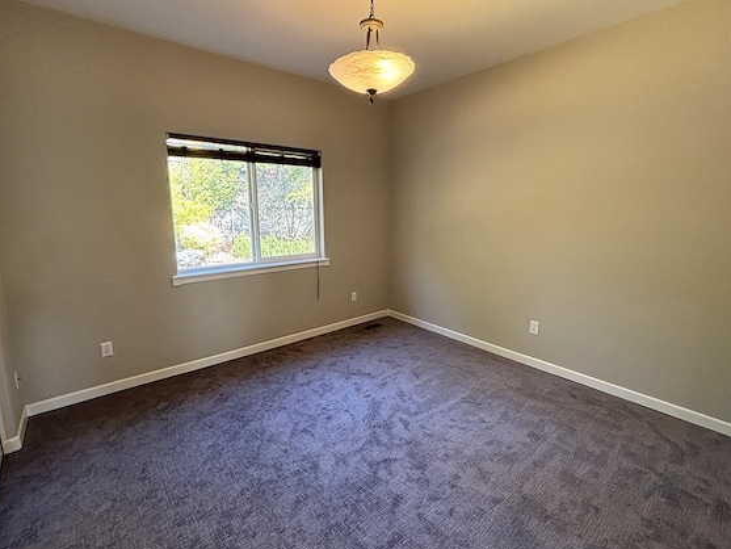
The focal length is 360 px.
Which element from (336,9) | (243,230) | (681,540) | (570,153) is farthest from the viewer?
(243,230)

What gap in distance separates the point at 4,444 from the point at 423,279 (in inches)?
139

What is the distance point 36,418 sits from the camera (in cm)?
246

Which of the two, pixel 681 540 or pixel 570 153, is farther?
pixel 570 153

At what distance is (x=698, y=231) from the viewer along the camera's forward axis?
2250mm

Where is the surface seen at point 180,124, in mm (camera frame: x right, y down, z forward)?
(-1460, -1191, 2804)

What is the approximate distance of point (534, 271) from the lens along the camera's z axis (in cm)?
311

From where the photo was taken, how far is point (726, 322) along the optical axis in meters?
2.22

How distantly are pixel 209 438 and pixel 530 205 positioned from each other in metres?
2.97

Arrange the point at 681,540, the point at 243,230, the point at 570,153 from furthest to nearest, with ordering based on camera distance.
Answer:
1. the point at 243,230
2. the point at 570,153
3. the point at 681,540

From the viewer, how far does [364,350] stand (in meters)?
3.59

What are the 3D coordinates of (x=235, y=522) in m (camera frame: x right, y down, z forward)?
(-0.59, 1.12, 1.68)

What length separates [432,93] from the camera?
12.0 feet

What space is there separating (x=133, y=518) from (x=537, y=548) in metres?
1.80

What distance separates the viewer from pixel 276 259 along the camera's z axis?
3619mm

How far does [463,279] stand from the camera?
3.69m

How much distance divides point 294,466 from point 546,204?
8.75 ft

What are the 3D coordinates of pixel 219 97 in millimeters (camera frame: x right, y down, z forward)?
(-1218, -1482, 2963)

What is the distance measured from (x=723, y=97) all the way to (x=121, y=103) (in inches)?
153

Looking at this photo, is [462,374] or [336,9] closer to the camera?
[336,9]

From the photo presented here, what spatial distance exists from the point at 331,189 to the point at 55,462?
296cm

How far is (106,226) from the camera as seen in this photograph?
103 inches

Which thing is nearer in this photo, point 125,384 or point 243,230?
point 125,384
